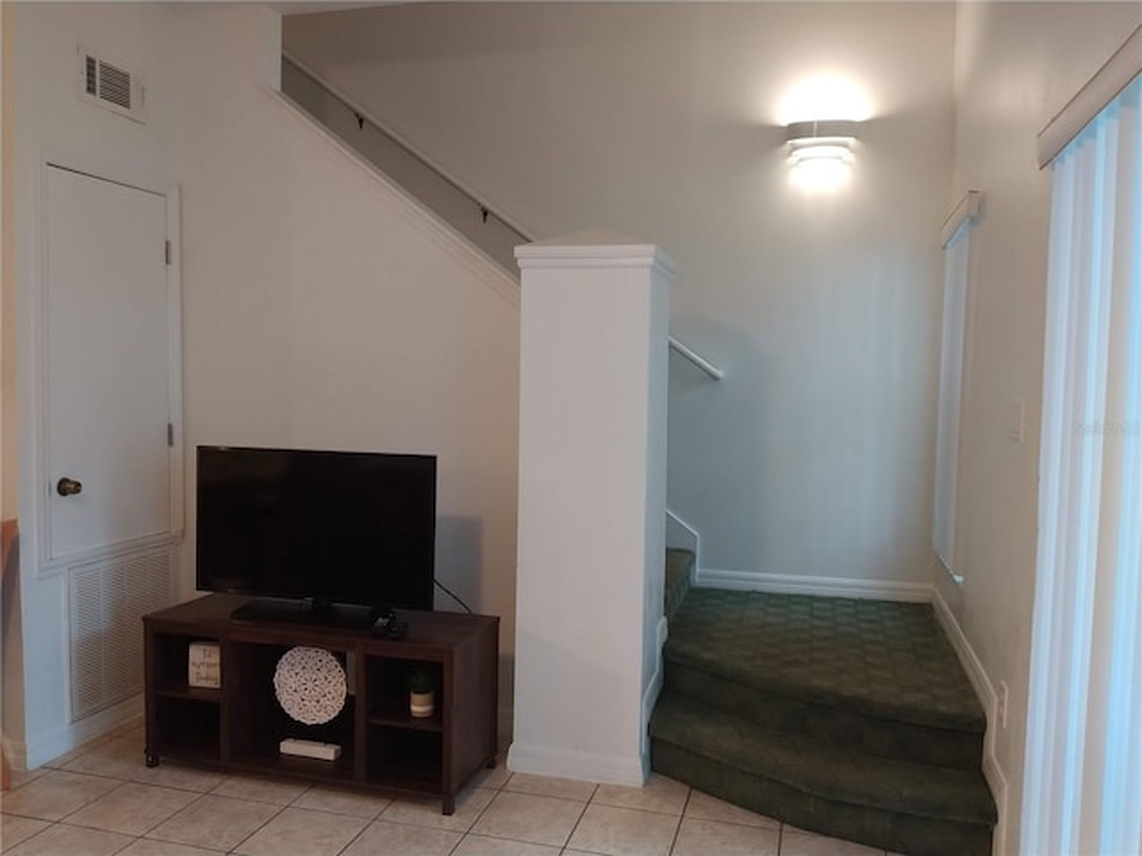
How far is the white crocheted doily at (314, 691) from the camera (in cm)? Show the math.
Edge pixels: (309, 646), (309, 726)
Real span: about 26.7 cm
Apparent span = 726 - 646 = 80 px
Focal length: about 930 px
Depth = focal length * real span / apparent span = 930 * 26.7 / 80 = 310.4 cm
